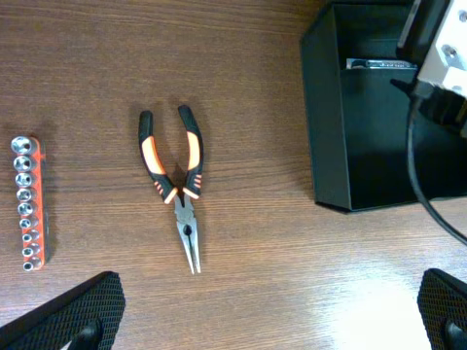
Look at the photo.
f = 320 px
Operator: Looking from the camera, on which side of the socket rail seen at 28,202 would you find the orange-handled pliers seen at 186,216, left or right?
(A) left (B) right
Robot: (B)
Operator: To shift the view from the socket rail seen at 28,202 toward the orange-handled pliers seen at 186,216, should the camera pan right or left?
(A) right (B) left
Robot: (A)
